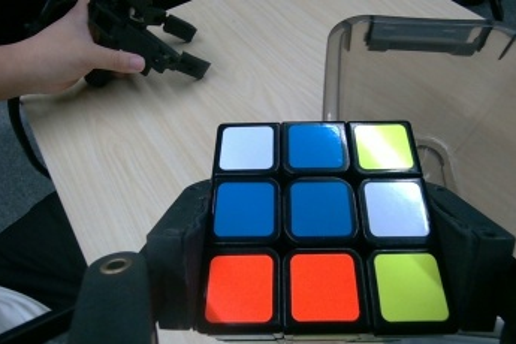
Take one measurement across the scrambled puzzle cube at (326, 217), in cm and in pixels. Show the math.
True size ≈ 5.9 cm
Edge pixels: (326, 123), (326, 337)
Apparent size = 337 - 123 = 214 px
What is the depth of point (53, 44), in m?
0.327
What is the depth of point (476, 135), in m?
0.309
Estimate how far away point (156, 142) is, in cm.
36.8
